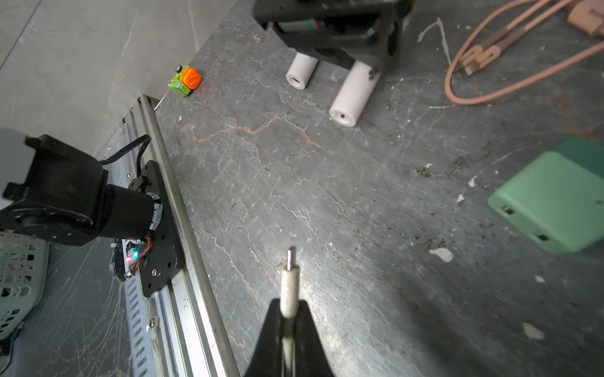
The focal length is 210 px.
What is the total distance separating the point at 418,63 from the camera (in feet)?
0.618

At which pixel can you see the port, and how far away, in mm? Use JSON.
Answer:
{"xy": [342, 115], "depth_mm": 192}

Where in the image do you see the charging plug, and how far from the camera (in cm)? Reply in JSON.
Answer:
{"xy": [289, 277], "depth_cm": 7.7}

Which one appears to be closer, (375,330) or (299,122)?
(375,330)

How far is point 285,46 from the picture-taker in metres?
0.284

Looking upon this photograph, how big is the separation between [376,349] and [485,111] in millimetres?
177

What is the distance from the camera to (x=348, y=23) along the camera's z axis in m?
0.114

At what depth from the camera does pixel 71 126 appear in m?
0.459

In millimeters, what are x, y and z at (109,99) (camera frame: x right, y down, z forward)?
(-397, -183, 462)

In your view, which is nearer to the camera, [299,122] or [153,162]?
[299,122]

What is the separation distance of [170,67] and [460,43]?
531mm

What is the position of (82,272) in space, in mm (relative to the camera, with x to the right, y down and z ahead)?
(-368, 138, 373)

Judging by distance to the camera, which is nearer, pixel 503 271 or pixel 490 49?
pixel 503 271

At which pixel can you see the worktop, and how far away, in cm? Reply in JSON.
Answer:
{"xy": [327, 195], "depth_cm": 19.5}

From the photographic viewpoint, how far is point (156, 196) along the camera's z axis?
0.999ft

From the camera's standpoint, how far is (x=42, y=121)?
42.9cm

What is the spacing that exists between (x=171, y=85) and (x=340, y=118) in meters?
0.313

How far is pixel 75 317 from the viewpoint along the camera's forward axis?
1.120ft

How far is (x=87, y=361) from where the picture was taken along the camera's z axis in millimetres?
293

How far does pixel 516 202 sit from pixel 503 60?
0.366ft
